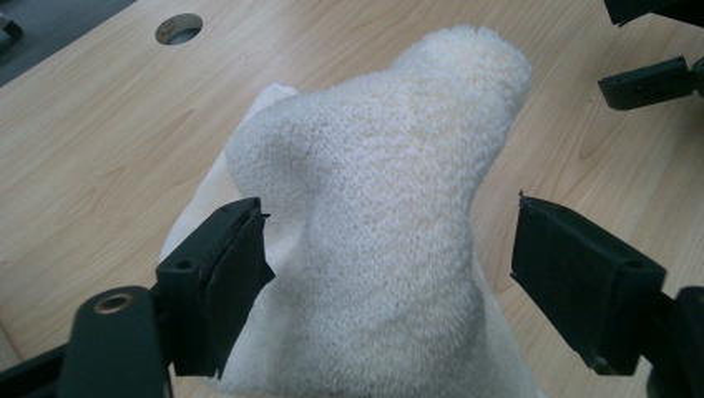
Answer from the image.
* **the towel located at (391, 216) depth estimate (mm):** 87
* **depth reading for the surface at (693, 143) (mm):** 244
* **depth order the surface at (201, 120) vs the surface at (88, 335) - farther:** surface at (201, 120)
* **the surface at (684, 105) observed depth (mm):** 259
* **distant one of the surface at (422, 106), the surface at (92, 108):** surface at (92, 108)
